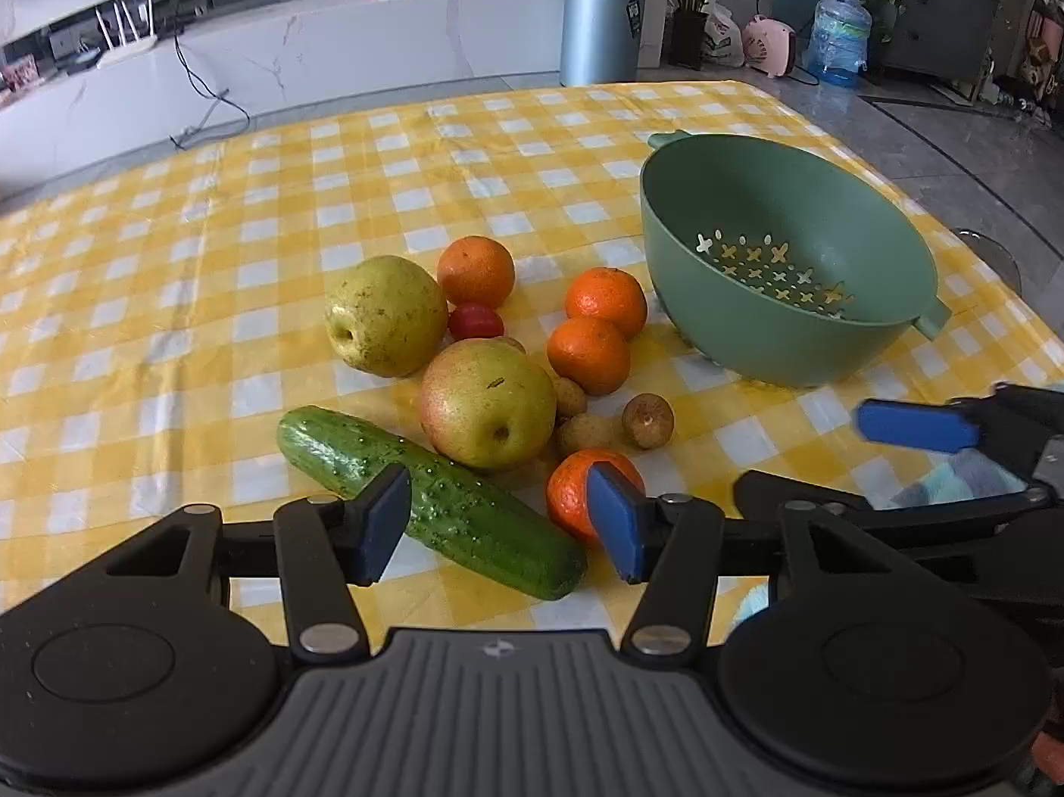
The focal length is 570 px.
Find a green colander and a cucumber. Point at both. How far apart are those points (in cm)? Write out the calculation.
Green colander: pixel (787, 270), depth ~ 38.8 cm
Cucumber: pixel (463, 516), depth ~ 21.9 cm
Gap in the image plane ~ 26.5 cm
Depth gap = 38.8 - 21.9 = 16.9 cm
Straight-line distance = sqrt(gap in the image plane**2 + depth gap**2) = sqrt(26.5**2 + 16.9**2) = 31.4 cm
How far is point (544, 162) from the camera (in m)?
0.49
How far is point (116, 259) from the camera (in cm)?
40.0
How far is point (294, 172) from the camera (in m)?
0.48
